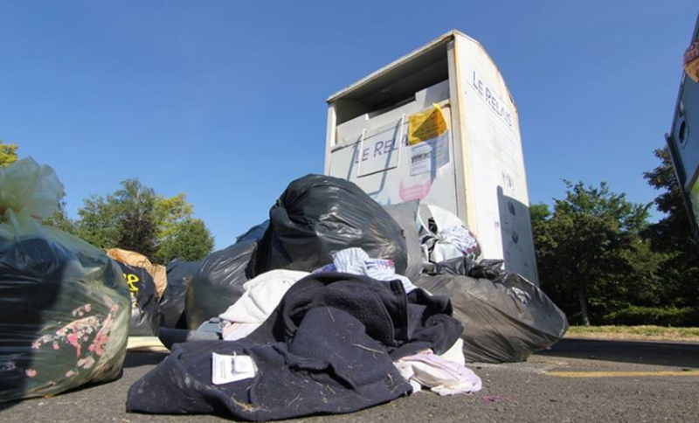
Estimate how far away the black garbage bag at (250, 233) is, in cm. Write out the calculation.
Edges: (235, 242), (269, 221)
Actual size ≈ 30.0 cm
Size in the image = √((269 − 235)² + (242 − 221)²) = 40 px
Focal length ≈ 410 px
Depth = focal length × actual size / size in the image = 410 × 30.0 / 40 = 307.5 cm
